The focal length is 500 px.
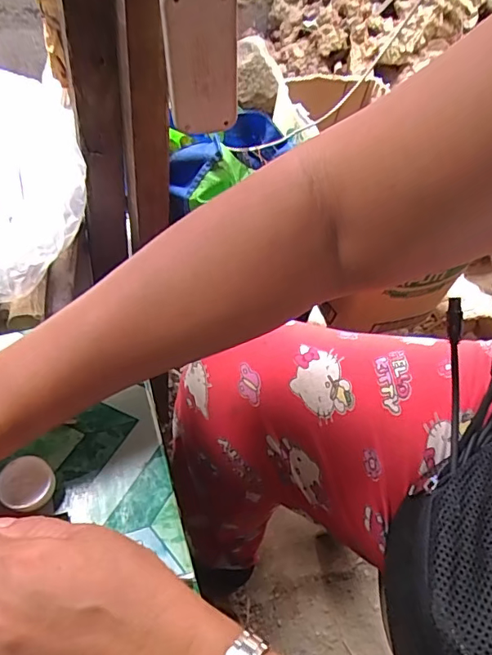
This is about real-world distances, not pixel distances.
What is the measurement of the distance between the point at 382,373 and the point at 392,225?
17.9 cm

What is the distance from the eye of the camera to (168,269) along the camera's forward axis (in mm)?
278

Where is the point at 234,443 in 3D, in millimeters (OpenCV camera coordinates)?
(-10, 102, 431)

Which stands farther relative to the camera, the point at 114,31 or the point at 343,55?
the point at 343,55

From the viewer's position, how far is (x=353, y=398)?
0.40 meters

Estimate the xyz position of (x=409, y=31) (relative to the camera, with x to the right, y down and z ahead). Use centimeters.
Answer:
(37.7, -68.1, 116.7)

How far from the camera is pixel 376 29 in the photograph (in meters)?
1.18

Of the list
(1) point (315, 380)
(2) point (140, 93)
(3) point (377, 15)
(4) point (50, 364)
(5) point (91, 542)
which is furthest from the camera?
(3) point (377, 15)

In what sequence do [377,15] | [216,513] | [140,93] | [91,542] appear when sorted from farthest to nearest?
[377,15], [216,513], [140,93], [91,542]

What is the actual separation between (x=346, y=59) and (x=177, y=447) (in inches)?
42.50

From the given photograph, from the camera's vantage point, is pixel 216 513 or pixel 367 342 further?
pixel 216 513

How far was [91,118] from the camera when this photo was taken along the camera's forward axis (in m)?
0.49

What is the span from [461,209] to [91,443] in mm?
256

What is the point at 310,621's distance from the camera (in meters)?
0.78

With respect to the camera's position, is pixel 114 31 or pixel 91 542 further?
pixel 114 31

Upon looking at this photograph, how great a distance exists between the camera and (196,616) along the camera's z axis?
8.68 inches

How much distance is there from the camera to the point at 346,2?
1.23 metres

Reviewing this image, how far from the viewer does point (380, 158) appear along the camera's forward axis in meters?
0.25

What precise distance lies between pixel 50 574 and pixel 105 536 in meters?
0.04

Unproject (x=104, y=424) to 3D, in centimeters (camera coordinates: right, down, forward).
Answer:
(-9.4, 6.4, 32.8)

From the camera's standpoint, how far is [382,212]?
25.8 cm

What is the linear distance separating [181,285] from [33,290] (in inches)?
8.98

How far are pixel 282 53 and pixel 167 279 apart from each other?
125.7 centimetres
